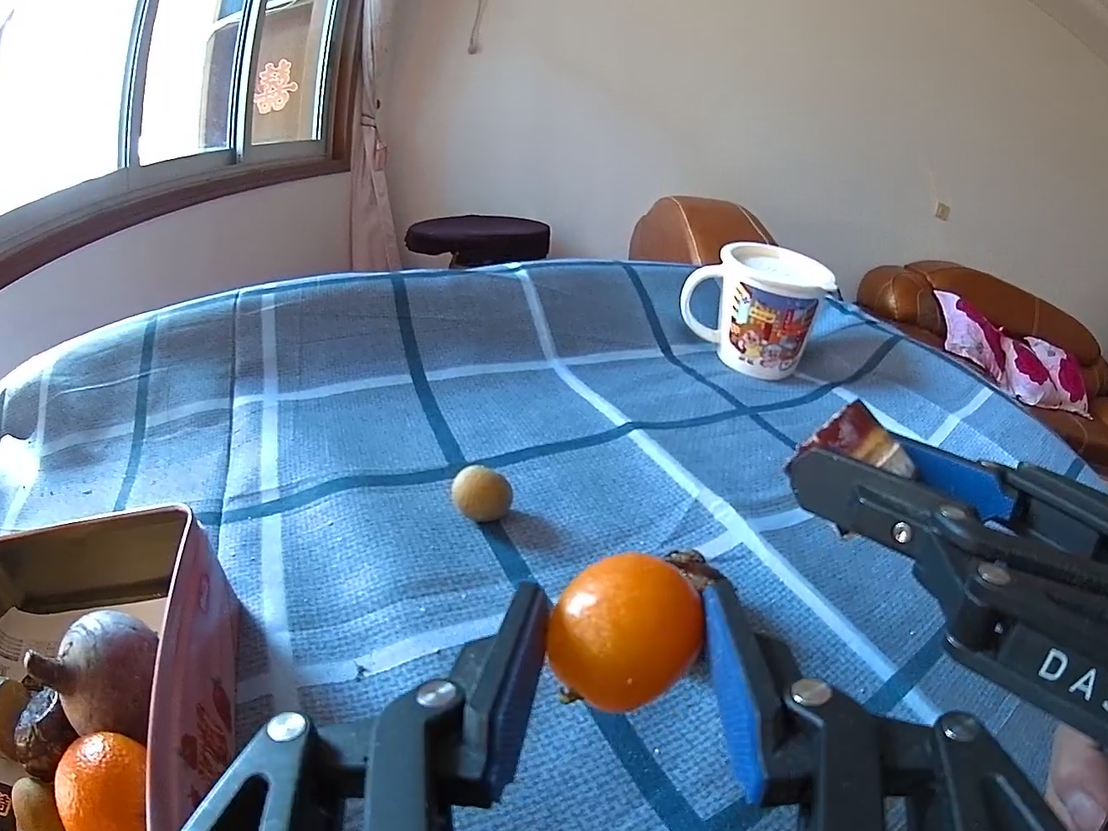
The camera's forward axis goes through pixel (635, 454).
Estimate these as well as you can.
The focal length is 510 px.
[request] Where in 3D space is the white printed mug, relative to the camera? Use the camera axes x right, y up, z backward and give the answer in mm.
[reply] (112, 122, -384)
